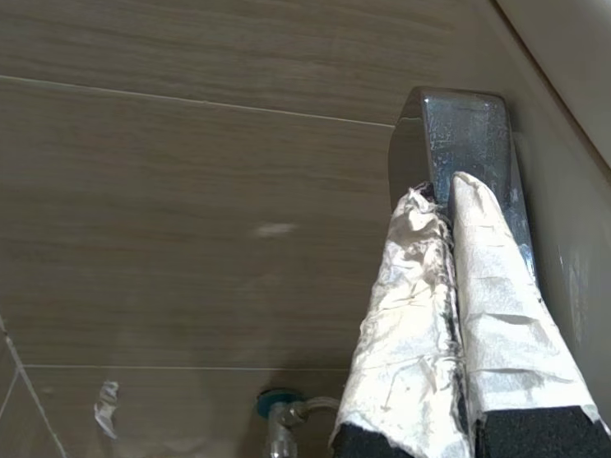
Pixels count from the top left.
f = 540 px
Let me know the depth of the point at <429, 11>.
0.313 m
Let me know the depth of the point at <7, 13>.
0.316 m
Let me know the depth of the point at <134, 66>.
0.340 m
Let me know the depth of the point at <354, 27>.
0.321 m
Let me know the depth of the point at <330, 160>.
0.401 m
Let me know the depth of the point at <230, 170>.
0.410 m
